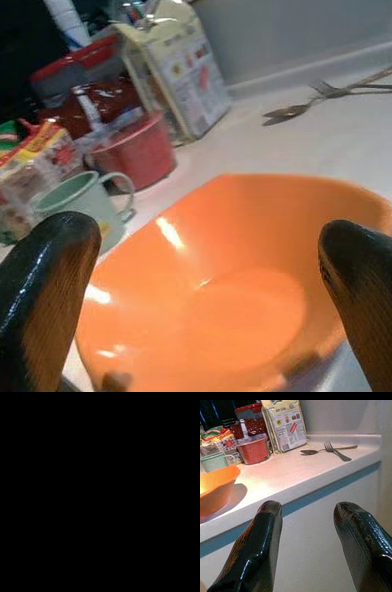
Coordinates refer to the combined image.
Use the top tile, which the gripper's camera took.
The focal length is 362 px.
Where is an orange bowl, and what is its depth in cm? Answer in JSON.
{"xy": [230, 290], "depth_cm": 26.7}
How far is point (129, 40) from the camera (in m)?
0.527
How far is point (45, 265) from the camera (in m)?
0.070
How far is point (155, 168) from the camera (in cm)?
50.7
